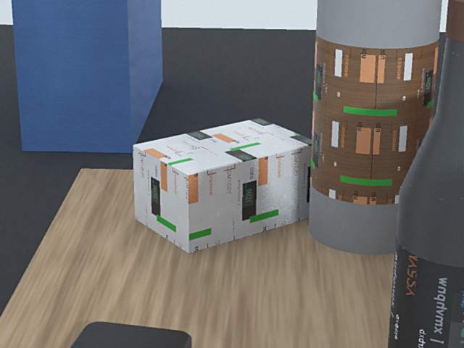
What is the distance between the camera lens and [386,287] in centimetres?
66.8

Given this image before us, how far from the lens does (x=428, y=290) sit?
449mm

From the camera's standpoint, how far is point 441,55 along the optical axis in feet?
14.58

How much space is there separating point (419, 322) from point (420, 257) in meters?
0.03

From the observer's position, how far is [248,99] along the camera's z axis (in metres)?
3.75

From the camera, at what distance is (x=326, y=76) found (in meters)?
0.69

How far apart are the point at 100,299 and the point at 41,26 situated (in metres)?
2.48

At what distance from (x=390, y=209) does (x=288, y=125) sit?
2755mm

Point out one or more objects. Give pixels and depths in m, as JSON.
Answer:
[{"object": "box", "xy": [222, 183], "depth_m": 0.713}]

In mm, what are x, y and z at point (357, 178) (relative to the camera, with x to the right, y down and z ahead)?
(90, 3, 697)

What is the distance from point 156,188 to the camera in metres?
0.73

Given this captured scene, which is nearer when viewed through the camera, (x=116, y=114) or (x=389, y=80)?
(x=389, y=80)

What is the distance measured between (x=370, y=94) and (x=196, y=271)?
0.571ft

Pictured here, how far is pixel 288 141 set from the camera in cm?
76.2

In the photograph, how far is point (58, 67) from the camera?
3066 millimetres

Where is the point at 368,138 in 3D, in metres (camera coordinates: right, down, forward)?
(0.096, -0.025, 0.685)

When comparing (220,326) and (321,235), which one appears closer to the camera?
(220,326)

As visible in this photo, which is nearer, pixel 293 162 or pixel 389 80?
pixel 389 80
